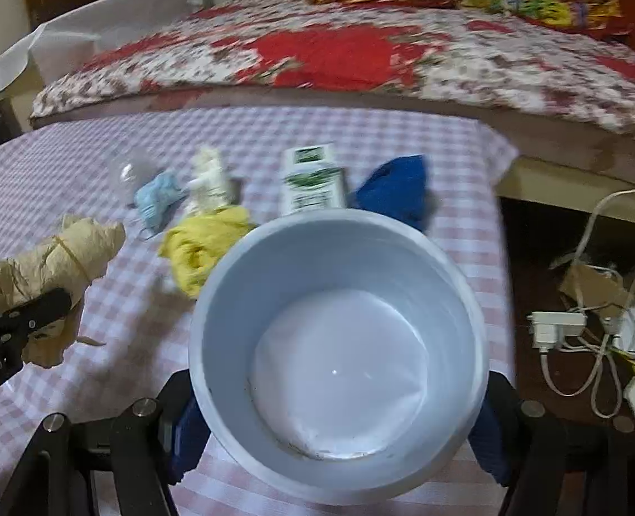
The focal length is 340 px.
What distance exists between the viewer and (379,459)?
0.288ft

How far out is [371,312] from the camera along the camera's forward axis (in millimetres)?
126

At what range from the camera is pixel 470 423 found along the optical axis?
0.07 m

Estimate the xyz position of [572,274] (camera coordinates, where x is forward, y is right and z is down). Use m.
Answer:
(0.648, 0.603, 0.044)

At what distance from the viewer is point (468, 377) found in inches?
3.19

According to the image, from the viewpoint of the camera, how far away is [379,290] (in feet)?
0.41

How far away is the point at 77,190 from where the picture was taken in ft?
1.44

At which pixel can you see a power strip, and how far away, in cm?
[568,321], 59.7 cm

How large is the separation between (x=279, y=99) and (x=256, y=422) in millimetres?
544

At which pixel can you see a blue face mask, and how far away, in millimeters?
[158,198], 346 millimeters

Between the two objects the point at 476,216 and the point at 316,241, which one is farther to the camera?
the point at 476,216

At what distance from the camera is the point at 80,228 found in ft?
0.66

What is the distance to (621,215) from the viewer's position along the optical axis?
19.40 inches

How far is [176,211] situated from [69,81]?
756 millimetres

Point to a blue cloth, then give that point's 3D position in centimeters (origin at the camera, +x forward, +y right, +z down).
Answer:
[397,190], at (27.7, 6.7, -5.6)

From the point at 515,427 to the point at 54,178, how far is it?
708 millimetres

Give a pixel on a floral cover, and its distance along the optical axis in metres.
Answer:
[361, 59], 0.479 metres

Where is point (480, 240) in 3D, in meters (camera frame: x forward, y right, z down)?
(0.284, 0.147, -0.016)

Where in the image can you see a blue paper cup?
(339, 349)

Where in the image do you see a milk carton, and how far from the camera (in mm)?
(312,187), 301 mm

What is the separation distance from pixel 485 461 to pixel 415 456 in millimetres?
19

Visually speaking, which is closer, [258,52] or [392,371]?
[392,371]

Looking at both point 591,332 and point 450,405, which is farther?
point 591,332
